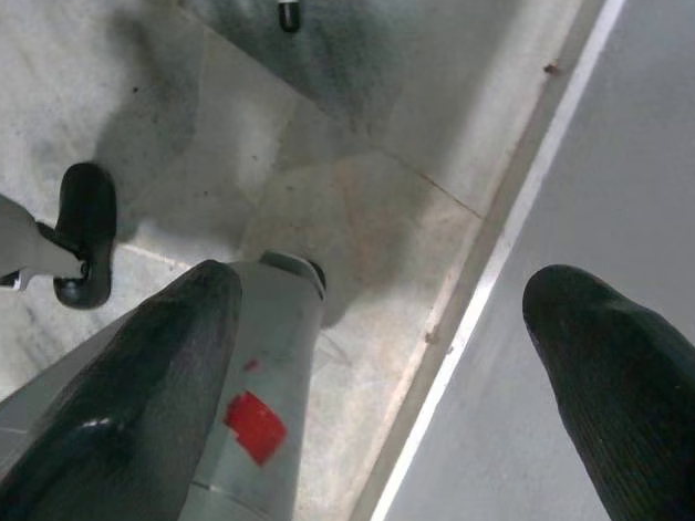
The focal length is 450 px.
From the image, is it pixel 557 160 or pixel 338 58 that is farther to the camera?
pixel 338 58

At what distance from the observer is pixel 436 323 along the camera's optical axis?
23.92 inches

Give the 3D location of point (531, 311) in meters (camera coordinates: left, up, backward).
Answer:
(-0.041, -0.011, -0.099)

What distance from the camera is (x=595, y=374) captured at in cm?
7.5

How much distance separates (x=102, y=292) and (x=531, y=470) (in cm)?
55.5

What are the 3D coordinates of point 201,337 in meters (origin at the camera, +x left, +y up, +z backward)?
(0.024, -0.013, -0.075)

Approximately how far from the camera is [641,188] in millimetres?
319

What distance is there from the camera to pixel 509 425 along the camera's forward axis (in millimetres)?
358

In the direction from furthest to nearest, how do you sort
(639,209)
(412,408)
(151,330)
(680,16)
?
(412,408) > (680,16) > (639,209) > (151,330)

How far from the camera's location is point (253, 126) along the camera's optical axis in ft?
1.946

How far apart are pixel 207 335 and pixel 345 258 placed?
530mm

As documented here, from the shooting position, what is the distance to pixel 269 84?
0.588 metres

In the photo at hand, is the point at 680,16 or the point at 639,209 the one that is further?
the point at 680,16

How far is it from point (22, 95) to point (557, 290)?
2.380ft

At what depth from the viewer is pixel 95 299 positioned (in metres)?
0.602

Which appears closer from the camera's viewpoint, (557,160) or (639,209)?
(639,209)

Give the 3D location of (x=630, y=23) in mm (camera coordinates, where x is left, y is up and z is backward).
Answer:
(-282, 236, -447)

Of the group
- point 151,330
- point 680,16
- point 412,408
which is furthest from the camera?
point 412,408

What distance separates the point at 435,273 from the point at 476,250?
0.062m

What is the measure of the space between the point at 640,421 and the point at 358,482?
0.639 m

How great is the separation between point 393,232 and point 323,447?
31.6 cm

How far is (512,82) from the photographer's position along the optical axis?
58.1 centimetres

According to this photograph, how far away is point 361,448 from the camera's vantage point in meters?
0.629
